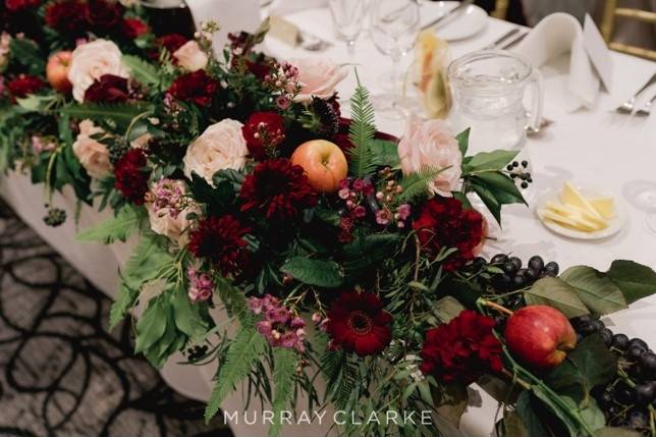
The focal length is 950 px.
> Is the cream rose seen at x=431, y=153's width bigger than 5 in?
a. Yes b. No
b.
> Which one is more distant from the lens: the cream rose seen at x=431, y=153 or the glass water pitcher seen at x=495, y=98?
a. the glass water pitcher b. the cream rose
a.
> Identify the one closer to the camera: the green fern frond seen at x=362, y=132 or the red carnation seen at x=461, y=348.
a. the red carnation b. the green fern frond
a.
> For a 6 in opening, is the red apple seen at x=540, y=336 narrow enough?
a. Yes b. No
a.
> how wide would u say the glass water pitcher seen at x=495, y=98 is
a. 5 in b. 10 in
a.
